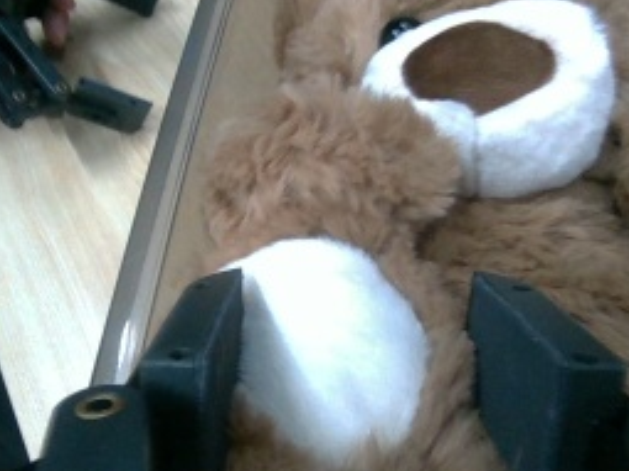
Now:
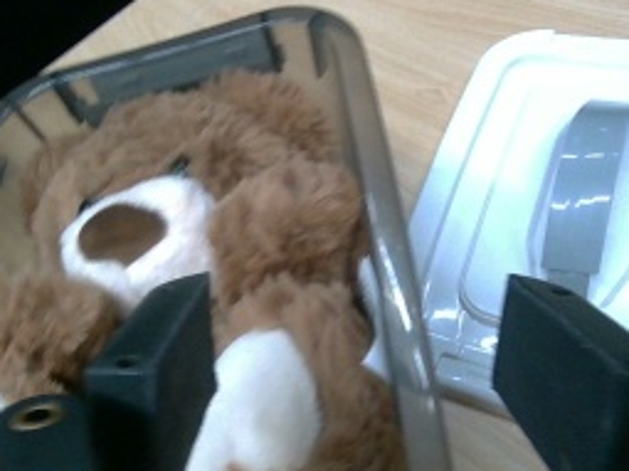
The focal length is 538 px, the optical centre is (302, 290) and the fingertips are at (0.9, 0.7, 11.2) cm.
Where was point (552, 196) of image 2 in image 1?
out of view
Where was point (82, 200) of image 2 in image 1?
[390, 18]
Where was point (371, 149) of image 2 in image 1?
out of view
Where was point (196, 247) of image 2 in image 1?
[583, 107]
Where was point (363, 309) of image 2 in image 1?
out of view
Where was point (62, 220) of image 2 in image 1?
[352, 43]
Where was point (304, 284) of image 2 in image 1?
out of view
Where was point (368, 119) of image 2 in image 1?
out of view
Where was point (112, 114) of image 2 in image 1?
out of view
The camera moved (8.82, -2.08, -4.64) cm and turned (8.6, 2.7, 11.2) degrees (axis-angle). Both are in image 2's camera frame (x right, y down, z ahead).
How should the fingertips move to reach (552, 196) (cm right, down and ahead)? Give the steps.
Match in image 1: out of view, so can't triangulate
Depth by eye: about 24.5 cm
Right of the camera = (x - centre x) * depth / focal length = (552 - 302) * 24.5 / 538 = 11.4 cm
Down from the camera = (y - centre y) * depth / focal length = (196 - 290) * 24.5 / 538 = -4.3 cm
Offset = (right, down, depth) - fingertips = (11.4, -4.3, 24.5) - (0.9, 0.7, 11.2) = (10.5, -5.0, 13.3) cm
Is that point where the fingertips would close? no
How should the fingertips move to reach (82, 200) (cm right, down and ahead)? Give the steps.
Match in image 1: (390, 18)
Lens distortion: small
With the camera's turn undone = (390, 18) rotated by (-8.6, -2.7, -11.2) degrees = (316, 105)
Disparity in x = 316 - 82 = 234 px
Pixels from centre = 316 - 302 = 14 px
Depth = (focal length * move right - pixels from centre * move ahead) / disparity = (538 * 8.82 - 14 * (-4.64)) / 234 = (4745.16 - (-64.96)) / 234 = 4810.12 / 234 = 20.6 cm
Right of the camera = (x - centre x) * depth / focal length = (82 - 302) * 20.6 / 538 = -8.4 cm
Down from the camera = (y - centre y) * depth / focal length = (200 - 290) * 20.6 / 538 = -3.4 cm
Offset = (right, down, depth) - fingertips = (-8.4, -3.4, 20.6) - (0.9, 0.7, 11.2) = (-9.3, -4.1, 9.4) cm
Is that point where the fingertips would close? no
